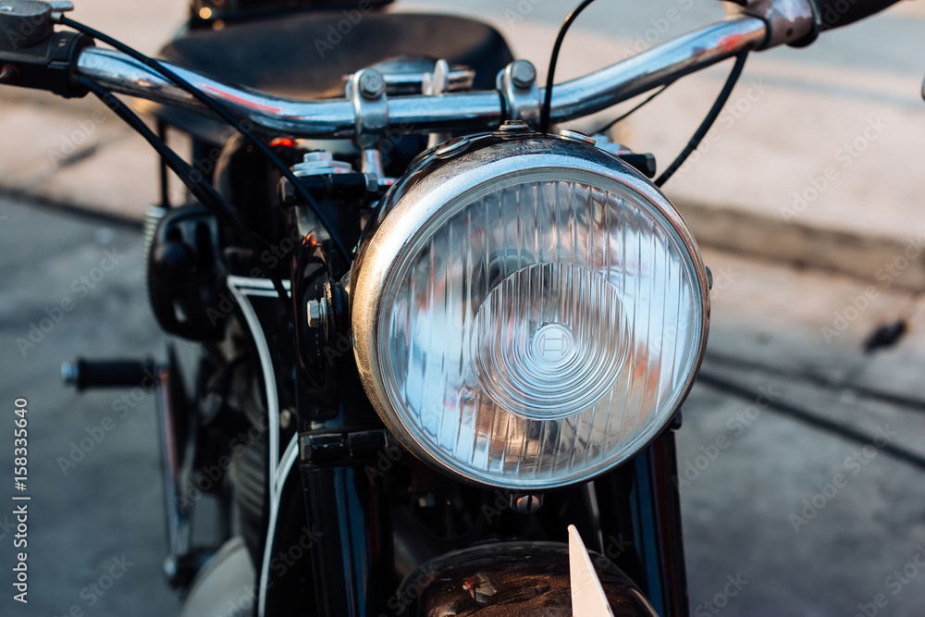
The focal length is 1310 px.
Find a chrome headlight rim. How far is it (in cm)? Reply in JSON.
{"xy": [442, 203], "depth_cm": 65.3}
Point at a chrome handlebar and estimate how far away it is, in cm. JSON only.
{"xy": [437, 106], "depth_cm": 79.3}
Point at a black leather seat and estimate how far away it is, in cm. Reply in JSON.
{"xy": [333, 50], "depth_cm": 117.4}
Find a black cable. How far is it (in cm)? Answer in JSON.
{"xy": [222, 114], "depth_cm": 76.8}
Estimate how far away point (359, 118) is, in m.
0.780
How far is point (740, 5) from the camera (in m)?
0.876
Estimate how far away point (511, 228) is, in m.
0.668
